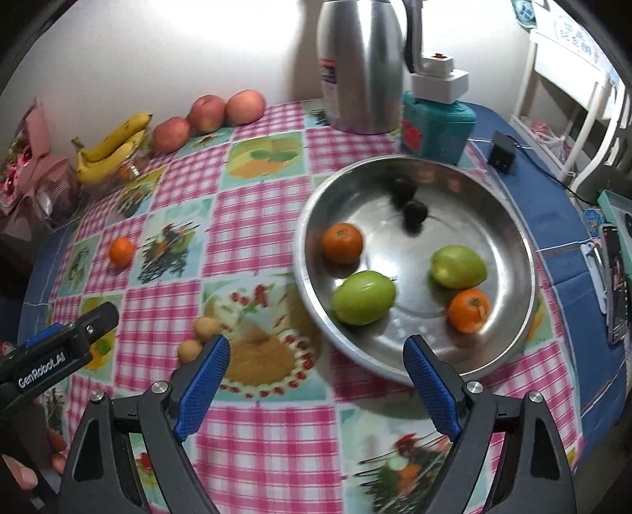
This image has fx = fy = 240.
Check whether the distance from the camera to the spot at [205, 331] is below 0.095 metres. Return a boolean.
False
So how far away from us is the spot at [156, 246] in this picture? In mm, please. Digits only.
265
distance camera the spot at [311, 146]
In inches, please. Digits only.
12.2
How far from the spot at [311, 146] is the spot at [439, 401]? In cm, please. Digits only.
33.3
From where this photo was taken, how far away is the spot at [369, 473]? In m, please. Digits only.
0.130
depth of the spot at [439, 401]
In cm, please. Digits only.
6.8
